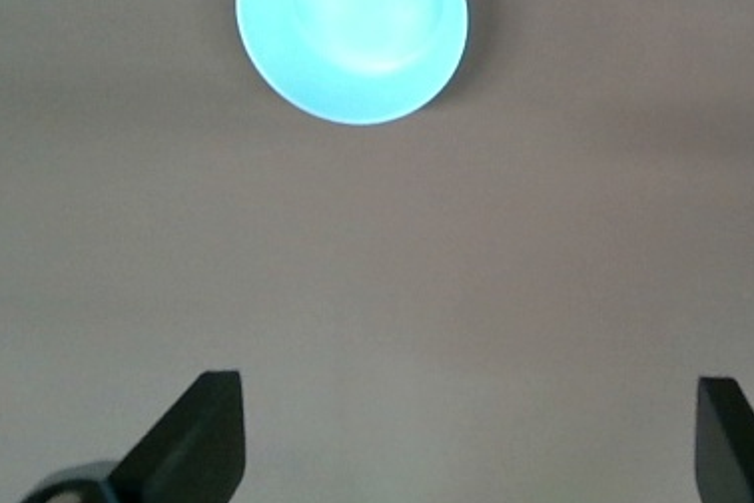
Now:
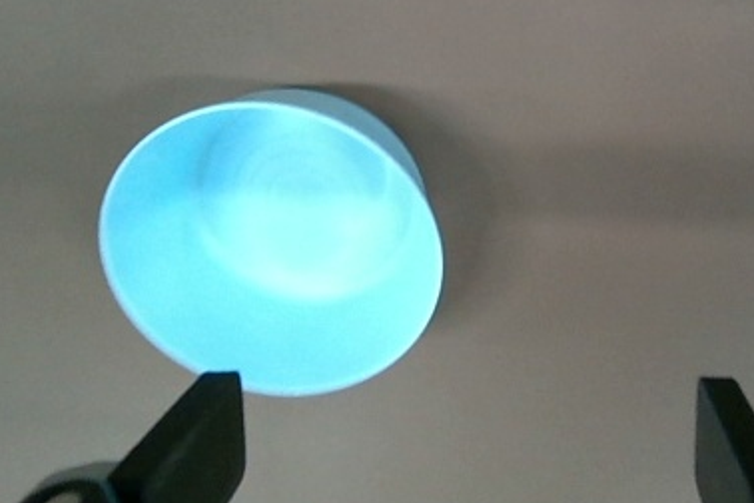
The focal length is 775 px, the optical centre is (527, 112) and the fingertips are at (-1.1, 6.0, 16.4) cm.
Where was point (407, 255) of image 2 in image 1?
[441, 34]
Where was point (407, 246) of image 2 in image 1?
[442, 28]
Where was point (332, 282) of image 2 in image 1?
[381, 59]
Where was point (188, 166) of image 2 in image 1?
out of view
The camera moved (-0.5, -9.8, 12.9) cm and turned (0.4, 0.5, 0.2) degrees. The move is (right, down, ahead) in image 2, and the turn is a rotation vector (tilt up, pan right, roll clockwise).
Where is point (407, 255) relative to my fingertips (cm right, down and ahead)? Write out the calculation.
Same point in image 1: (441, 34)
Lens distortion: small
Corrected for the turn = (441, 34) rotated by (-0.4, -0.5, -0.2) degrees = (434, 40)
Shift in y = 40 - 255 = -215 px
Pixels from centre = 40 - 112 = -72 px
Depth = (focal length * move down - pixels from centre * move ahead) / shift = (775 * (-9.8) - (-72) * 12.9) / (-215) = (-7595 - (-928.8)) / (-215) = -6666.2 / (-215) = 31.0 cm
Right of the camera = (x - centre x) * depth / focal length = (407 - 527) * 31.0 / 775 = -4.8 cm
Down from the camera = (y - centre y) * depth / focal length = (255 - 112) * 31.0 / 775 = 5.7 cm
Offset = (right, down, depth) - fingertips = (-4.8, 5.7, 31.0) - (-1.1, 6.0, 16.4) = (-3.7, -0.3, 14.6) cm
If I closed now, would that point be between the fingertips? no
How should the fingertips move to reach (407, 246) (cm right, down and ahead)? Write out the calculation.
Same point in image 1: (442, 28)
Lens distortion: small
Corrected for the turn = (442, 28) rotated by (-0.4, -0.5, -0.2) degrees = (435, 34)
Shift in y = 34 - 246 = -212 px
Pixels from centre = 34 - 112 = -78 px
Depth = (focal length * move down - pixels from centre * move ahead) / shift = (775 * (-9.8) - (-78) * 12.9) / (-212) = (-7595 - (-1006.2)) / (-212) = -6588.8 / (-212) = 31.1 cm
Right of the camera = (x - centre x) * depth / focal length = (407 - 527) * 31.1 / 775 = -4.8 cm
Down from the camera = (y - centre y) * depth / focal length = (246 - 112) * 31.1 / 775 = 5.4 cm
Offset = (right, down, depth) - fingertips = (-4.8, 5.4, 31.1) - (-1.1, 6.0, 16.4) = (-3.7, -0.6, 14.7) cm
If I closed now, would that point be between the fingertips? no
